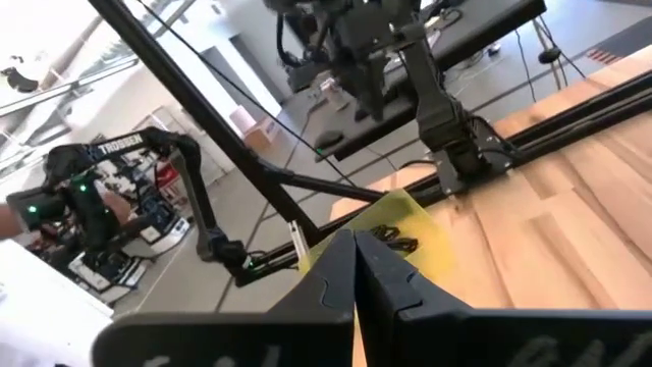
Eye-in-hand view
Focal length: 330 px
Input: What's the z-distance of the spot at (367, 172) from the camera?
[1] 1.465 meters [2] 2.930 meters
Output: [2]
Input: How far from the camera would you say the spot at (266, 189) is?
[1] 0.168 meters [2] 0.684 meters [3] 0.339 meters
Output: [2]
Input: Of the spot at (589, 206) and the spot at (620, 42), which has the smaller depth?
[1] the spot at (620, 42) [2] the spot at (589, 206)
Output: [2]
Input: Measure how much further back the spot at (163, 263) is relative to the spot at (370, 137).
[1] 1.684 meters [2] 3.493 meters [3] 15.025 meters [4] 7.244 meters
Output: [2]
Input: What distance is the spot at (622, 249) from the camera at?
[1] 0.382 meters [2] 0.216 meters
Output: [1]
